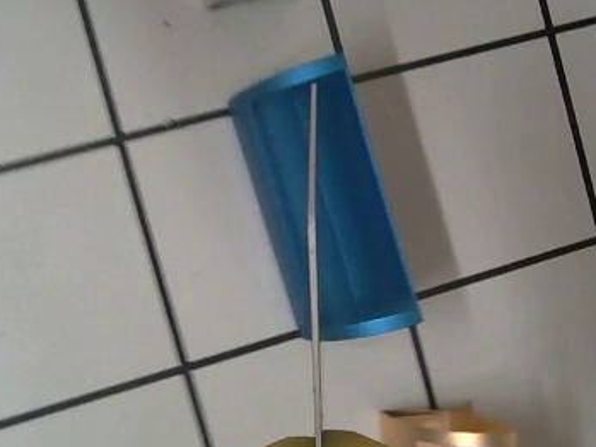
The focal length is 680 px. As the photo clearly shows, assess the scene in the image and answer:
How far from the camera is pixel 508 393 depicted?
1.014 ft

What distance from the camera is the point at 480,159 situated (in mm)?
306

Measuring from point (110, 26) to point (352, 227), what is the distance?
13.0cm

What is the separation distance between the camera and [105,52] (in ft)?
0.91

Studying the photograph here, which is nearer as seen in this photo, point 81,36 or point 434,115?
point 81,36

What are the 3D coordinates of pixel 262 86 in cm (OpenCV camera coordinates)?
(-1.4, -5.2, 25.7)

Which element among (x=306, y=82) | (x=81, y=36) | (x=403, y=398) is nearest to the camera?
(x=306, y=82)

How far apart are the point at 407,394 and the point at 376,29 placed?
163 millimetres

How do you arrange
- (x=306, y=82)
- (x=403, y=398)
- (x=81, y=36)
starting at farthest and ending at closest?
(x=403, y=398)
(x=81, y=36)
(x=306, y=82)

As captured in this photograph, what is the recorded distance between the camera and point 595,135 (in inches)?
12.38

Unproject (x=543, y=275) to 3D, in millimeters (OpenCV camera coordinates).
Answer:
(114, 24, 311)

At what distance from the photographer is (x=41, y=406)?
27.6 centimetres

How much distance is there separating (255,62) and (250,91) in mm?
32

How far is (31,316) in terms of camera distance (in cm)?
27.4

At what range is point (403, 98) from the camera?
0.982 ft

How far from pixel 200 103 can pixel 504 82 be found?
0.14m

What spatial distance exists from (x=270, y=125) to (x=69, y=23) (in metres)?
0.09

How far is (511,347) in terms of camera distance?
309mm

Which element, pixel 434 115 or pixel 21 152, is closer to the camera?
pixel 21 152

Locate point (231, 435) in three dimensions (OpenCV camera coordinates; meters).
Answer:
(-0.028, 0.091, 0.288)

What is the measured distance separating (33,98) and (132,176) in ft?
0.17

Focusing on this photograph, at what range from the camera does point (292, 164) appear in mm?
270
